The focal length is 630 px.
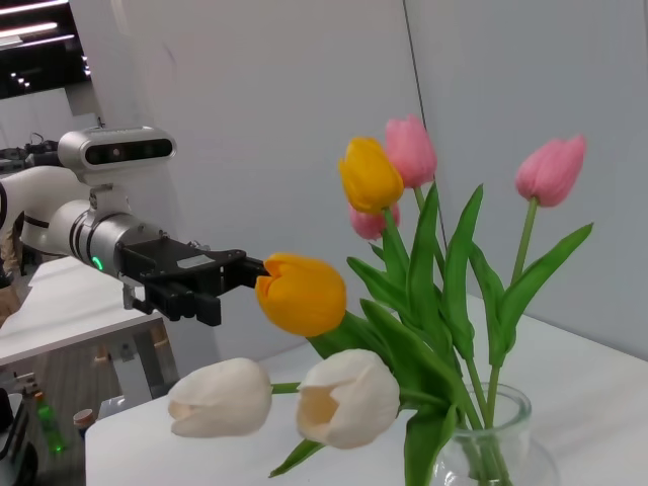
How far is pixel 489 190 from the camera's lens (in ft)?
2.720

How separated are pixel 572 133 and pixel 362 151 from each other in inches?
15.52

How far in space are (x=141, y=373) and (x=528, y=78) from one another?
39.24 inches

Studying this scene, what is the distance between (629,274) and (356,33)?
0.459 m

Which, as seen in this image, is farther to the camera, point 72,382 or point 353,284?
point 72,382

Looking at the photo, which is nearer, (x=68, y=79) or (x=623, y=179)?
(x=623, y=179)

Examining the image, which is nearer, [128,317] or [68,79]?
[128,317]

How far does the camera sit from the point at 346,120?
2.894ft

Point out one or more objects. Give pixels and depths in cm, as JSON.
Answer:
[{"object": "vase", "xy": [501, 450], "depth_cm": 32.9}]

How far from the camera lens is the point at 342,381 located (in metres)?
0.214

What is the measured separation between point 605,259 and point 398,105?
1.190 ft

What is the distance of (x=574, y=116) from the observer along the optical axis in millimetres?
667

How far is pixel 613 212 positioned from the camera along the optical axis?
655mm

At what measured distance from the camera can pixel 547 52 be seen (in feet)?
2.221

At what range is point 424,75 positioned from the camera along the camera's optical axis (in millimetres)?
890

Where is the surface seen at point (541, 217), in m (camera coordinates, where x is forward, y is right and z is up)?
(0.755, 0.278, 0.024)

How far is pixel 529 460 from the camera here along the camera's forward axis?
0.346m

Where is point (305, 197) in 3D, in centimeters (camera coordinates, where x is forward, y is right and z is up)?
(88.5, -0.4, 5.5)
